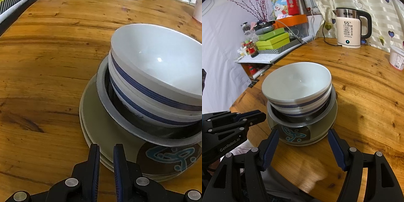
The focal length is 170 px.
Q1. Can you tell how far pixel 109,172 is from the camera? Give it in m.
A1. 0.161

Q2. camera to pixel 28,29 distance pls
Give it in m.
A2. 0.311

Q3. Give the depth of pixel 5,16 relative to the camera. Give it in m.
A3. 0.382

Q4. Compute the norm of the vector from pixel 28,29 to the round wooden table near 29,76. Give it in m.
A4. 0.152

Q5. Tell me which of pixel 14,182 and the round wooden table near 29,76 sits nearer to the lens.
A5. pixel 14,182

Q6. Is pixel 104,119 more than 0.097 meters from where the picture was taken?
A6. Yes.

